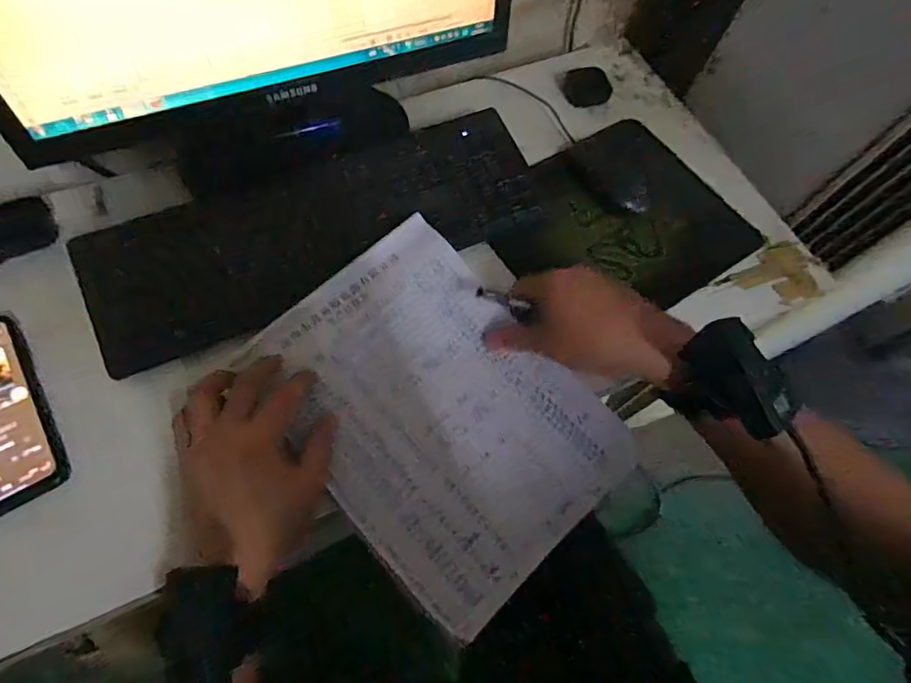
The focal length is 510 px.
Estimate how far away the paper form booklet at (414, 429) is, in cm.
42.7
